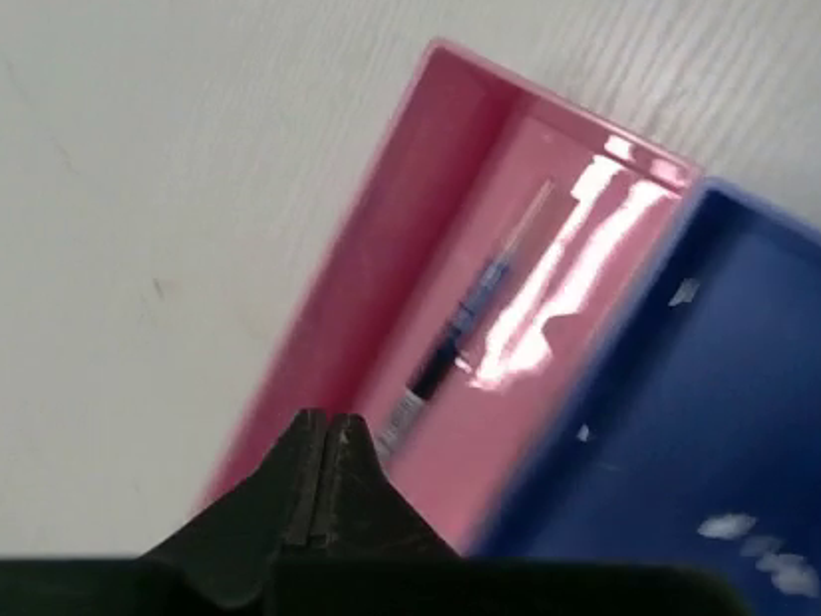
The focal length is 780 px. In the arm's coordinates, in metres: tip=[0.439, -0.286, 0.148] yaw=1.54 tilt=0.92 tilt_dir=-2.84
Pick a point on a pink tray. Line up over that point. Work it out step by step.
Pink tray: pixel (374, 255)
Where the gripper would land: (493, 379)
Offset right in the picture ≈ -0.027 m
Offset up in the picture ≈ 0.040 m
Picture right, in the arm's axes = (cos(yaw), sin(yaw)) = (cos(1.54), sin(1.54)) = (0.031, 1.000)
Picture up, in the arm's axes = (-sin(yaw), cos(yaw)) = (-1.000, 0.031)
Move = offset right × picture right + offset up × picture up = -0.027 × (0.031, 1.000) + 0.040 × (-1.000, 0.031) = (-0.041, -0.026) m
New position = tip + move = (0.439, -0.286) + (-0.041, -0.026) = (0.398, -0.312) m
Distance to move = √((-0.041)² + (-0.026)²) = 0.049 m
Lined up already (within 0.02 m)? 0.049 ≥ 0.02, so no
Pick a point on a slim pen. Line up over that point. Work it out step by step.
Slim pen: pixel (458, 336)
Where the gripper would land: (493, 379)
Offset right in the picture ≈ -0.011 m
Offset up in the picture ≈ 0.015 m
Picture right, in the arm's axes = (cos(yaw), sin(yaw)) = (cos(1.54), sin(1.54)) = (0.031, 1.000)
Picture up, in the arm's axes = (-sin(yaw), cos(yaw)) = (-1.000, 0.031)
Move = offset right × picture right + offset up × picture up = -0.011 × (0.031, 1.000) + 0.015 × (-1.000, 0.031) = (-0.015, -0.011) m
New position = tip + move = (0.439, -0.286) + (-0.015, -0.011) = (0.424, -0.297) m
Distance to move = √((-0.015)² + (-0.011)²) = 0.019 m
Lined up already (within 0.02 m)? 0.019 < 0.02, so yes
